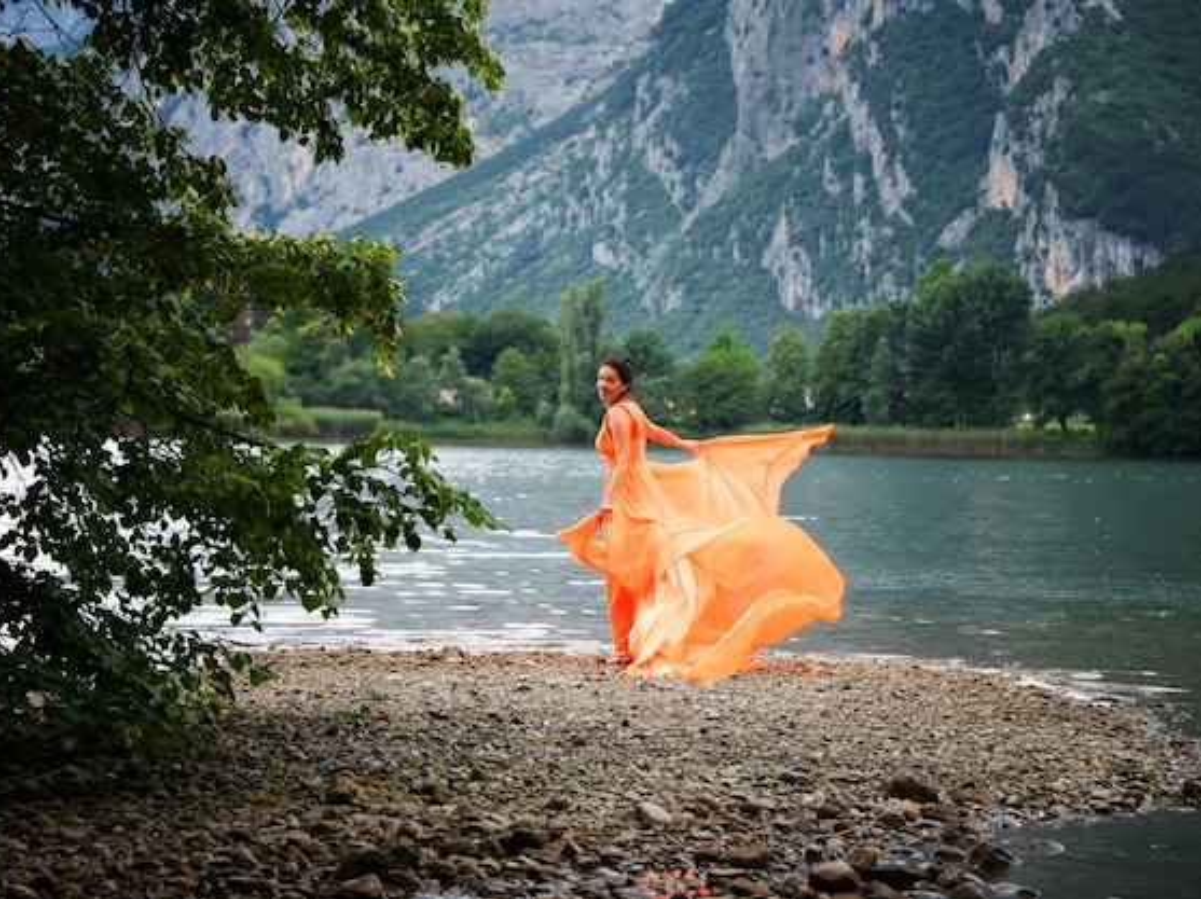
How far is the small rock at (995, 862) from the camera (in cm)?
981.2
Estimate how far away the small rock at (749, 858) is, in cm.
939.8
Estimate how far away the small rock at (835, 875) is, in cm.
908.6
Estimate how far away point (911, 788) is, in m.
11.055
